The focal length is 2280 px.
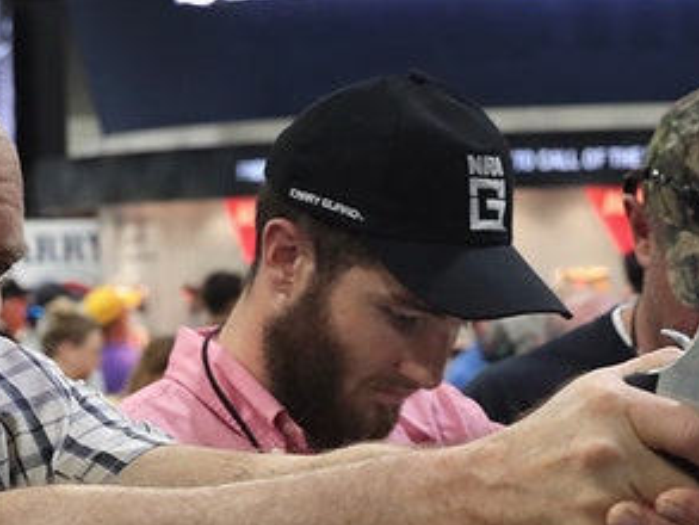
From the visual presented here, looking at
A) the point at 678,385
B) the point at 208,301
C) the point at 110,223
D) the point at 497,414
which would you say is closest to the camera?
the point at 678,385

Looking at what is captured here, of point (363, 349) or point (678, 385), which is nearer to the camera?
point (678, 385)

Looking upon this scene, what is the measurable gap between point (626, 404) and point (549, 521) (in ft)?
0.26

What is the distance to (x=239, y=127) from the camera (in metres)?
13.5

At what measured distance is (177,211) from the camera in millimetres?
14236

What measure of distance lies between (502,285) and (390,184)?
5.8 inches

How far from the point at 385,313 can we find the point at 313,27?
1097cm

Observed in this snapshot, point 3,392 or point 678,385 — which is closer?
point 678,385

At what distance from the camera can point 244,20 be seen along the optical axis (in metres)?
13.2

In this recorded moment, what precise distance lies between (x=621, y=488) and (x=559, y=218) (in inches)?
474

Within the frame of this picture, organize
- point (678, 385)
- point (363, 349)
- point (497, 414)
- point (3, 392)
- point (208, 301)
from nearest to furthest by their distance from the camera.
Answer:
point (678, 385) < point (3, 392) < point (363, 349) < point (497, 414) < point (208, 301)

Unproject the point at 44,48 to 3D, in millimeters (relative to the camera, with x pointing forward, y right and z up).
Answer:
(22779, -3022, 2113)

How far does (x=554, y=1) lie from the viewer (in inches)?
503

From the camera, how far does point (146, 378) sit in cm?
549

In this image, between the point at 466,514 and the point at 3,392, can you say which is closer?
the point at 466,514

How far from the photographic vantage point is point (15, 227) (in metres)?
1.56

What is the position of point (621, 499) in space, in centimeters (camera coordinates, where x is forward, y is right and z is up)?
(127, 15, -13)

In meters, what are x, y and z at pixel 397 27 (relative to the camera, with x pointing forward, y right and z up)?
(12.96, 0.27, 1.33)

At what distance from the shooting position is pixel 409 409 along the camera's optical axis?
7.77 ft

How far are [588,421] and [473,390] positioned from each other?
4.86 feet

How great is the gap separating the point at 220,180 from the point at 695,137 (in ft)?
36.9

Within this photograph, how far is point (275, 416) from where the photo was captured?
2.20 metres

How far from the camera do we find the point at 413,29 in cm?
1296
